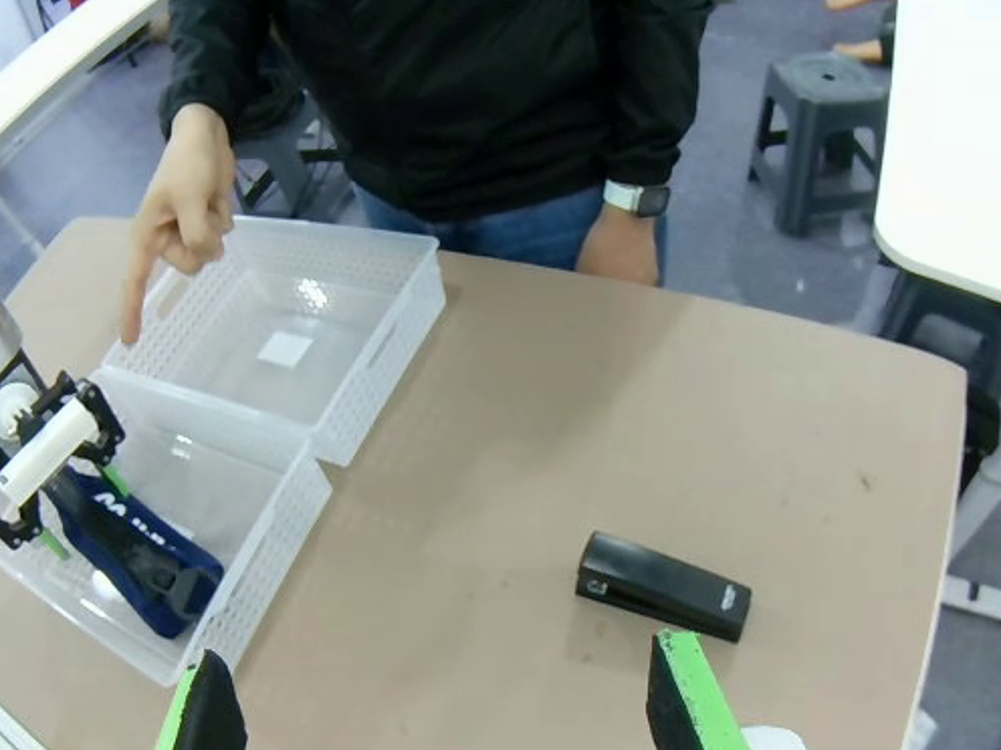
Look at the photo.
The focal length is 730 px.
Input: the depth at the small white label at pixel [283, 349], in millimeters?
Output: 681 mm
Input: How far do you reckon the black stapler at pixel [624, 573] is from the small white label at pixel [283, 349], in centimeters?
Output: 41 cm
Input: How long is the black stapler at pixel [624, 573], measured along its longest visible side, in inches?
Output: 4 in
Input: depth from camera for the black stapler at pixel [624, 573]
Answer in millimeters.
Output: 457 mm
